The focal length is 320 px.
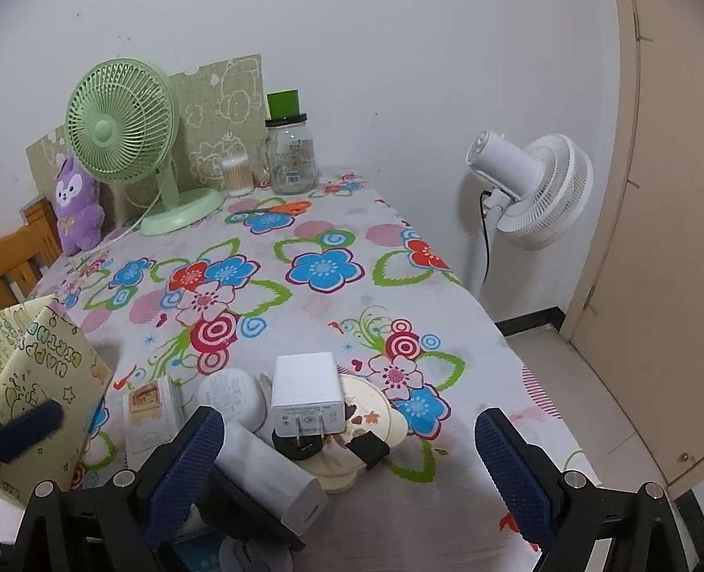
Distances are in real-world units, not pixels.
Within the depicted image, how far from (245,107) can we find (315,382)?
1.983 ft

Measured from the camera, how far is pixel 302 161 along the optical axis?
0.521 m

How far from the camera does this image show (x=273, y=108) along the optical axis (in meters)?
0.468

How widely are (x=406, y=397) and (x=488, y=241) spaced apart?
587 mm

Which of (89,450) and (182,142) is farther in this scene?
(182,142)

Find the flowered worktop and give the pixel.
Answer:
(331, 298)

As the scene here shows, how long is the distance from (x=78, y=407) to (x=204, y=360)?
0.124 meters

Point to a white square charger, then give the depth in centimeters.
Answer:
(307, 397), 16.2 centimeters

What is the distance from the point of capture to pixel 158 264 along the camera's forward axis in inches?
15.46

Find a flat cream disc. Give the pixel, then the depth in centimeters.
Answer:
(378, 423), 18.1 centimeters

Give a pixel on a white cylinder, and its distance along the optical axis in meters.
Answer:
(273, 478), 0.121 meters

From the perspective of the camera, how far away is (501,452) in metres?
0.082

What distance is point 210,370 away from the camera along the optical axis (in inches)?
9.14

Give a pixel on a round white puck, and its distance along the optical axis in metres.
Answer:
[232,394], 0.189 metres

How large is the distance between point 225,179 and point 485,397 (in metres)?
0.575

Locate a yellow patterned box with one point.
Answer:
[32,376]

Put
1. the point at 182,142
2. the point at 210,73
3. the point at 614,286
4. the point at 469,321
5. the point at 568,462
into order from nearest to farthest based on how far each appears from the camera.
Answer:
the point at 568,462 → the point at 469,321 → the point at 210,73 → the point at 182,142 → the point at 614,286

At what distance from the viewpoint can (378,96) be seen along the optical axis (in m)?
0.607

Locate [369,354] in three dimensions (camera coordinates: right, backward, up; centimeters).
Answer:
(1.3, -23.8, -5.1)

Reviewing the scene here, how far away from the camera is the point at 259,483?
119 millimetres

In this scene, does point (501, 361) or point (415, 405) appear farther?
point (501, 361)

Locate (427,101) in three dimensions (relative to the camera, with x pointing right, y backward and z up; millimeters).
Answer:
(170, -630, 423)

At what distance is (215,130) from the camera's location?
56.8 centimetres
